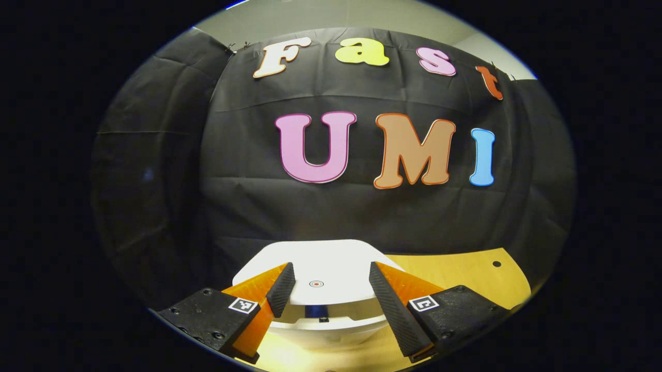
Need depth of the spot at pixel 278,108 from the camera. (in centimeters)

53.1

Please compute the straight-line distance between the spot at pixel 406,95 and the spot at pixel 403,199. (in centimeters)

43.9

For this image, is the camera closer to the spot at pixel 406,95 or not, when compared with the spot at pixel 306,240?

Yes

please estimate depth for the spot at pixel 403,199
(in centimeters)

57.0

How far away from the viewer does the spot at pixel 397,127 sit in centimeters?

46.9

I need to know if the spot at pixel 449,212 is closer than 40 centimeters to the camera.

No

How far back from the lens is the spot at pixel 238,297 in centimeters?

7.1

